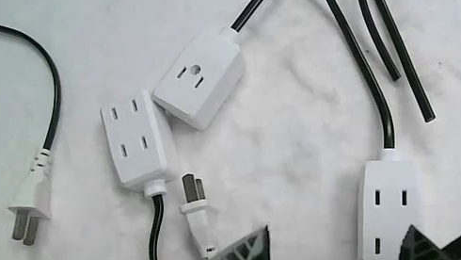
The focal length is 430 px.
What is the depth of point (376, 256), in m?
0.18
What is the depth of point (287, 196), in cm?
19.9
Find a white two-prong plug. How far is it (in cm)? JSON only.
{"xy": [29, 205], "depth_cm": 20.2}
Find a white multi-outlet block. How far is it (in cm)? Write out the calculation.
Pixel: (136, 125)
Opposite edges: (128, 96), (155, 194)
Size in the image = sqrt((155 - 128)**2 + (194 - 96)**2) = 102 px
Real size ~ 4.8 cm
Depth = focal length * real size / size in the image = 430 * 4.8 / 102 = 20.2 cm
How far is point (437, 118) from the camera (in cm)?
19.7
